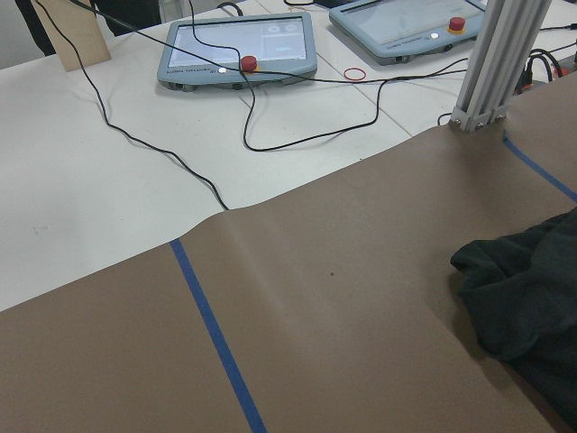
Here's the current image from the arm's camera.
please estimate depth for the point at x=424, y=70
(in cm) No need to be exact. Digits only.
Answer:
80
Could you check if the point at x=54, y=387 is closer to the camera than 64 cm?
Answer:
yep
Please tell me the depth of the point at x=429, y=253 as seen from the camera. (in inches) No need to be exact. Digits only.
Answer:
16
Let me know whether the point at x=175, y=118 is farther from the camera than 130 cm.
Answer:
nope
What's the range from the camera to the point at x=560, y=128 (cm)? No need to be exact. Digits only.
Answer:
52
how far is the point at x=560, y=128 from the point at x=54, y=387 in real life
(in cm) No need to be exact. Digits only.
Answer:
61
